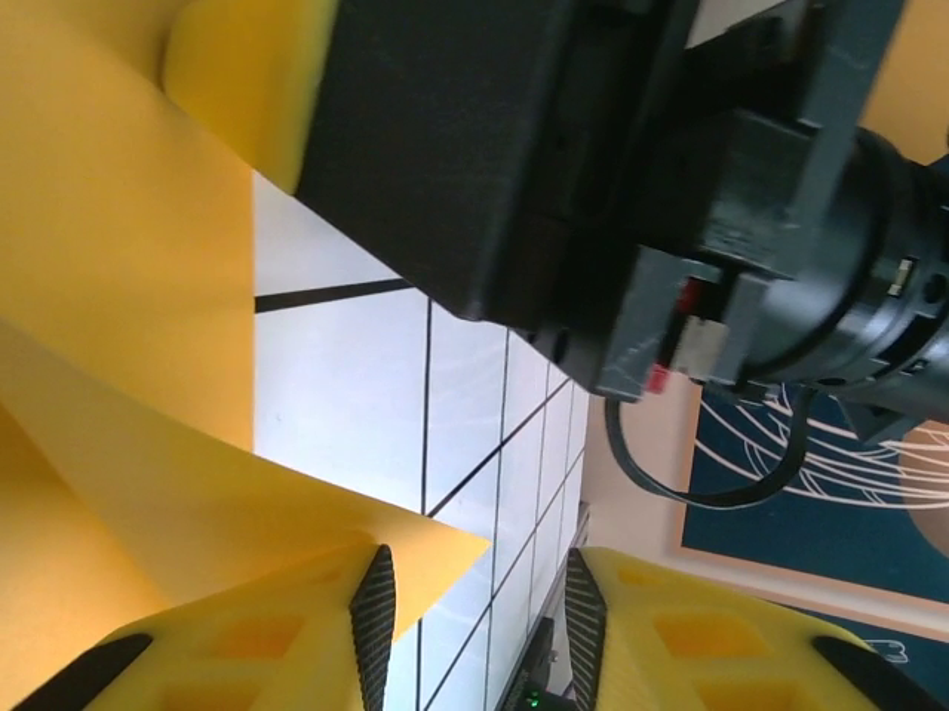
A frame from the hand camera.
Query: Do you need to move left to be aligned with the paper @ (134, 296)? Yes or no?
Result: Yes.
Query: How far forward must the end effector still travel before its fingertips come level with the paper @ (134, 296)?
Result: 31 mm.
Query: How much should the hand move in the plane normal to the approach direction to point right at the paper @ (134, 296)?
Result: Left: 63 mm; up: 35 mm.
